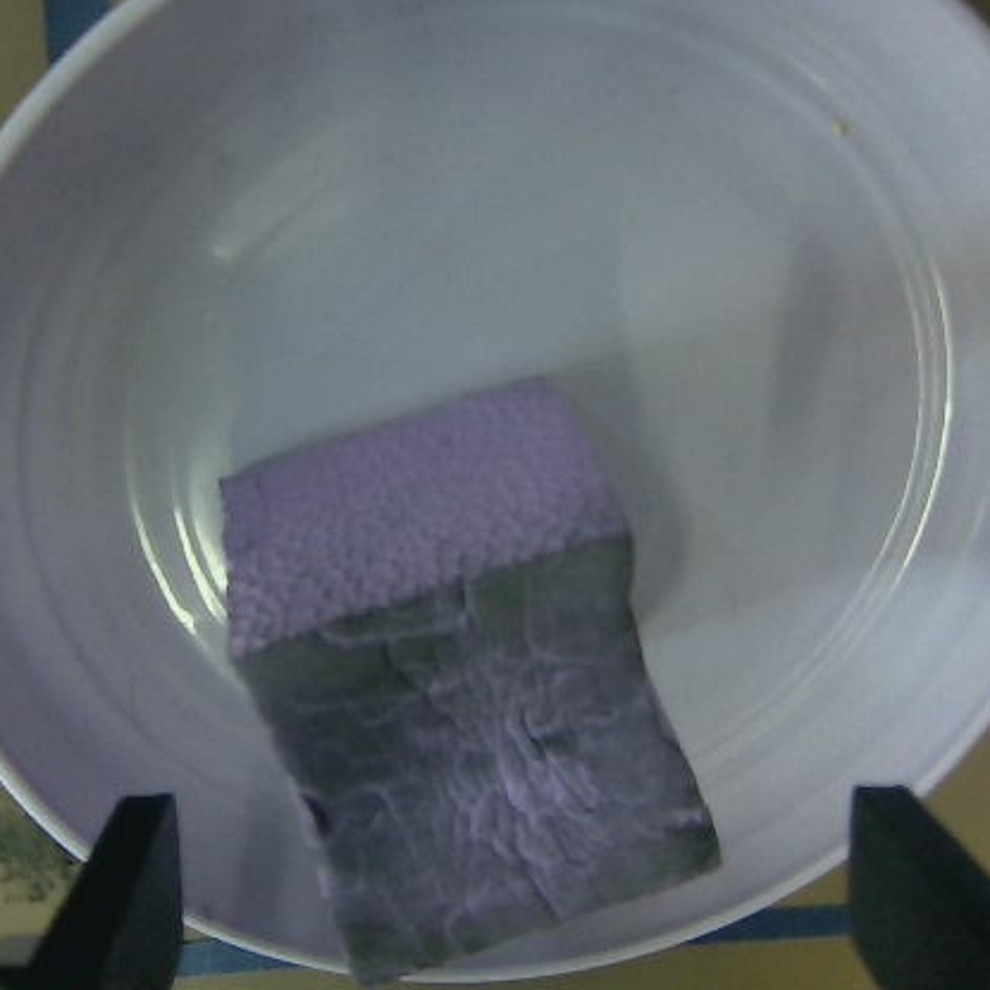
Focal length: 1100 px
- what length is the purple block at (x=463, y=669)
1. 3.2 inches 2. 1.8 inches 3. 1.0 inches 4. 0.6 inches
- 1
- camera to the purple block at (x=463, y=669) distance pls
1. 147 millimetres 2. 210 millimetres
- 1
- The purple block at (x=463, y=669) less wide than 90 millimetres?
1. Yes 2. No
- 1
